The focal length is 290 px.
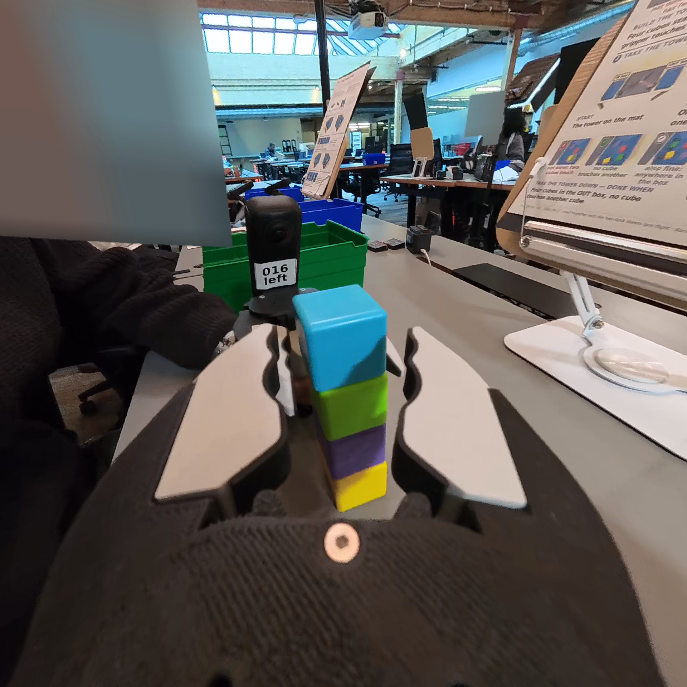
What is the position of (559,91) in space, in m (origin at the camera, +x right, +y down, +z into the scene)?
(1.120, -1.305, 1.492)

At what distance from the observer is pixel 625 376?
1.033 feet

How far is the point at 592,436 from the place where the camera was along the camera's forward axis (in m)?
0.269

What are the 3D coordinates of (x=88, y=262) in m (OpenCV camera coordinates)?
(-0.320, -0.102, 0.362)

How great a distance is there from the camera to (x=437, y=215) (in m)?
0.717

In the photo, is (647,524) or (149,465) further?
(647,524)

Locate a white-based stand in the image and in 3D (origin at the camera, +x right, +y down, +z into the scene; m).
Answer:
(557, 345), at (0.283, 0.003, 0.382)

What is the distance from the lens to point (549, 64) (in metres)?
1.525

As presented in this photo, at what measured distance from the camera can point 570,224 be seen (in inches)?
10.98

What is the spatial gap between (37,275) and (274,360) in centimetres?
34.0

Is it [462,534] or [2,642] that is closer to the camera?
[462,534]

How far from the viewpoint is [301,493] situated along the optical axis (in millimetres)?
239

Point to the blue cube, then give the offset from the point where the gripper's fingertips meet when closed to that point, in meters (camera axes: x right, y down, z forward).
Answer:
(342, 334), offset (0.000, 0.003, -0.007)

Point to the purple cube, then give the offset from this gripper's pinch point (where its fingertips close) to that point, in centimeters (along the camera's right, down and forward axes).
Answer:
(356,449), offset (0.9, 7.7, 4.4)

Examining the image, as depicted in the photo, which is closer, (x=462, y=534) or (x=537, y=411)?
(x=462, y=534)

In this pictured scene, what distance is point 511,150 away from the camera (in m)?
2.104

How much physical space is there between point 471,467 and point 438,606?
31mm

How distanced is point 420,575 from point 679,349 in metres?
0.521

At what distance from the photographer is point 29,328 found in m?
0.264

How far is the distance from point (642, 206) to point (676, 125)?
0.205 ft
